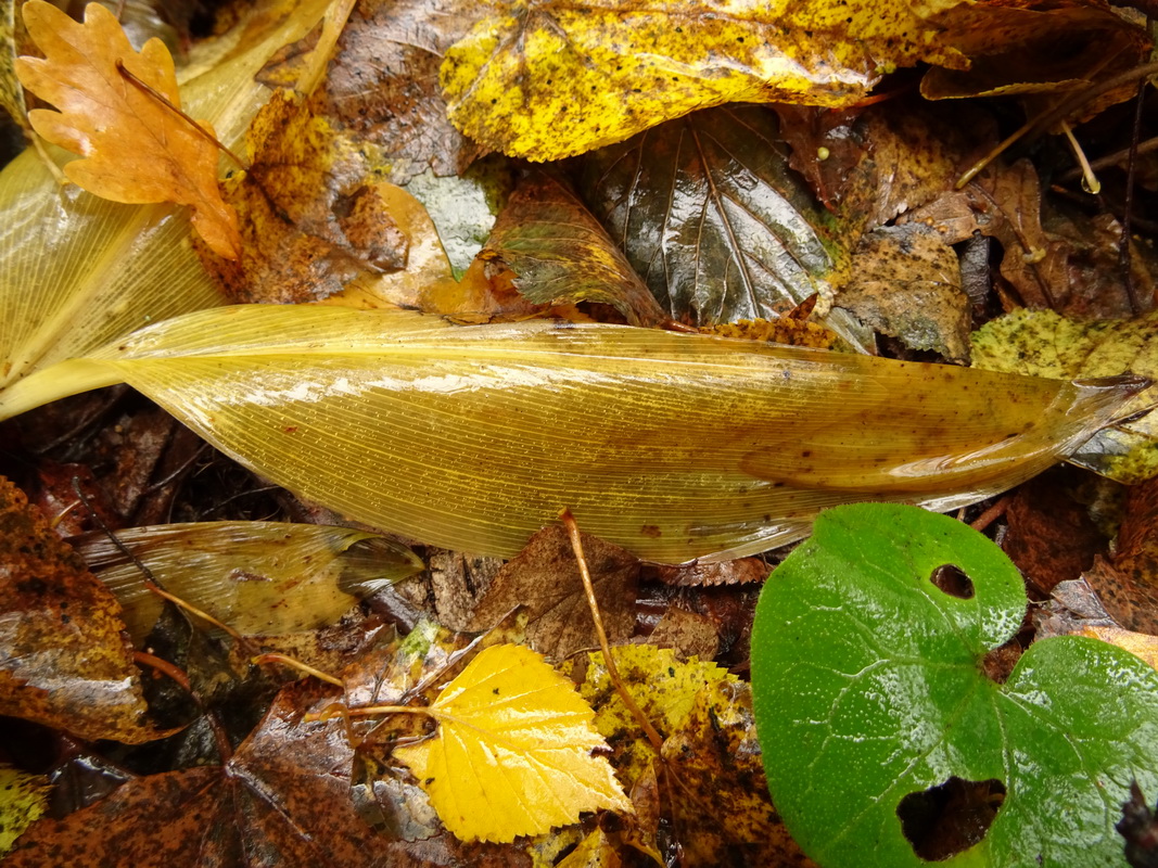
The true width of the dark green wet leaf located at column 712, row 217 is 3.9 cm.
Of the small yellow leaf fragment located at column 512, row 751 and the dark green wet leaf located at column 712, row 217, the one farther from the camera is the dark green wet leaf.
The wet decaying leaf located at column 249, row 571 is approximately 1.8 cm in width.
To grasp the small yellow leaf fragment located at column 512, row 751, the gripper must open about 2.8 cm.
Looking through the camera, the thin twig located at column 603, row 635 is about 12.8 cm away.
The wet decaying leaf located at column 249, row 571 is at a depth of 13.4 cm.
